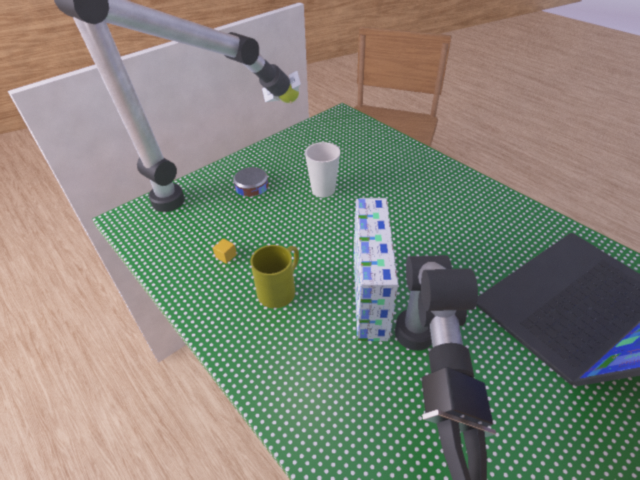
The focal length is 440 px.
> Which is nearer to us in this shot, the can at (251, 181) or the mug at (275, 284)?
[A] the mug
[B] the can
[A]
> Which is nearer to us in this shot, the cup at (323, 170) or pixel (581, 157)?
[A] pixel (581, 157)
[B] the cup at (323, 170)
[B]
> Which is nearer to us in this shot, the block at (224, 251) or pixel (605, 180)?
[A] the block at (224, 251)
[B] pixel (605, 180)
[A]
> Which is nearer to us in this shot, pixel (258, 283) or pixel (58, 223)?
[A] pixel (58, 223)
[B] pixel (258, 283)
[B]
> Which is nearer to us in this shot, pixel (207, 100) or pixel (634, 369)?
[A] pixel (207, 100)
[B] pixel (634, 369)
[B]
> Please determine how far apart the mug at (275, 284) and the can at (251, 181) are.
[A] 3.4 inches
[B] 7.0 inches
[C] 1.6 inches
[D] 14.5 inches
[D]
> Estimate depth: pixel (190, 25).
[A] 20.5 inches
[B] 11.9 inches
[C] 35.5 inches
[C]
